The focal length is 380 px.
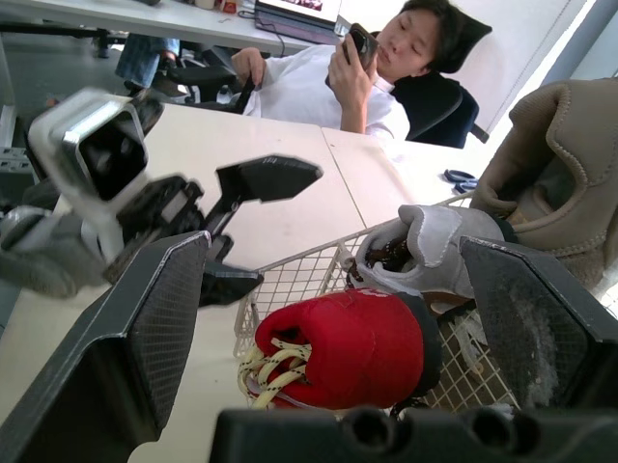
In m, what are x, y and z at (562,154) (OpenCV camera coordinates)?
(0.124, -0.037, 0.181)

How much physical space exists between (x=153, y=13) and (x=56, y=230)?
115.9 centimetres

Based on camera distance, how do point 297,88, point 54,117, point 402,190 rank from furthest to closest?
point 297,88
point 402,190
point 54,117

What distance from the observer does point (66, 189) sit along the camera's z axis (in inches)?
7.52

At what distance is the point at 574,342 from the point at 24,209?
0.344 meters

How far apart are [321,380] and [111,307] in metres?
0.112

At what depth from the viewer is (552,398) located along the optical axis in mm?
66

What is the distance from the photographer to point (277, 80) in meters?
0.998

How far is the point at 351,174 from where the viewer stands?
67.4 cm

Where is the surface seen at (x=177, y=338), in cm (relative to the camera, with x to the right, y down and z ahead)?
(-2.8, 2.3, 7.9)

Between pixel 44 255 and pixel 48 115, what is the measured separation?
121mm

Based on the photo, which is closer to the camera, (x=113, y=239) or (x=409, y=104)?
(x=113, y=239)

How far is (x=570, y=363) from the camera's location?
0.063 m

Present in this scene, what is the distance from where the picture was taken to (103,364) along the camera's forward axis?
6.0 cm

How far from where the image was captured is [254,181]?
0.241 meters

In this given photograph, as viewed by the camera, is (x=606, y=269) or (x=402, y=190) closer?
(x=606, y=269)

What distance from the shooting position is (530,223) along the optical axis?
0.660ft

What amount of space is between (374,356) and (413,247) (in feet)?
0.214

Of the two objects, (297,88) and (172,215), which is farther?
(297,88)

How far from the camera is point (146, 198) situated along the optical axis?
0.220 m

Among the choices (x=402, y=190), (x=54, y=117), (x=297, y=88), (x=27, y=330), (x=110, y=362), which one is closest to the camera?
(x=110, y=362)

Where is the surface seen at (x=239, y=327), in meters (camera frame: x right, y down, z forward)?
(-0.056, 0.080, 0.307)

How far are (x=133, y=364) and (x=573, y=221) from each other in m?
0.202
